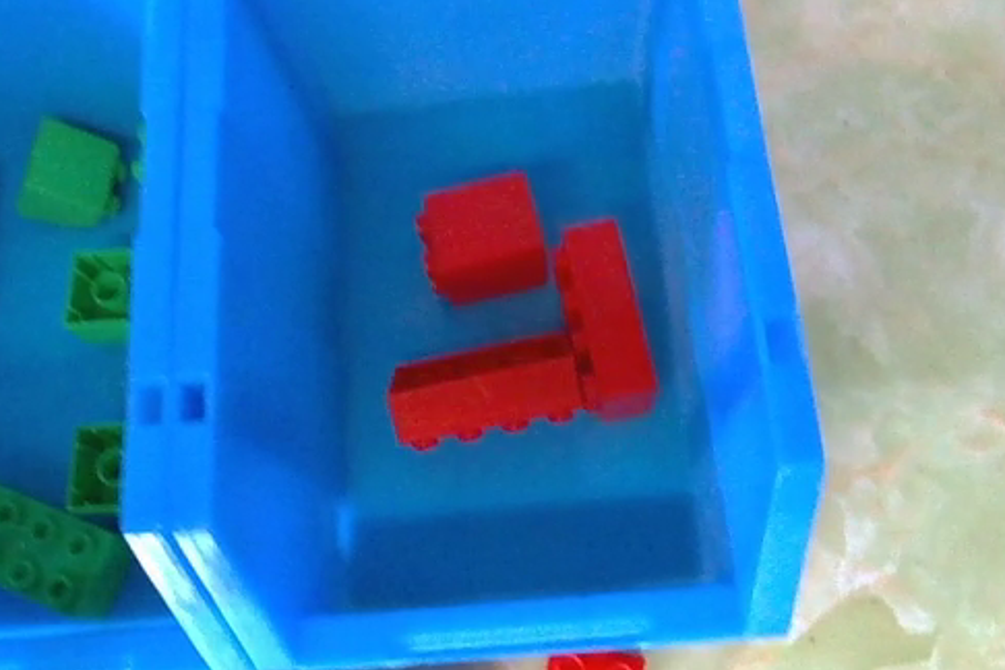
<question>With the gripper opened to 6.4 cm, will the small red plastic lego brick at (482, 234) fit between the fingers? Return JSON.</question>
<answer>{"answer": true}</answer>
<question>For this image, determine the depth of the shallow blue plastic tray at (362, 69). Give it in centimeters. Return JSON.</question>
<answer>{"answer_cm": 31.4}</answer>
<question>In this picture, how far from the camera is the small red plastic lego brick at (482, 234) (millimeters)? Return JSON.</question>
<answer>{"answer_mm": 285}</answer>
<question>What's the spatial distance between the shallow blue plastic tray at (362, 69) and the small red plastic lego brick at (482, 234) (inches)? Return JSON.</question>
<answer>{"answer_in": 3.6}</answer>
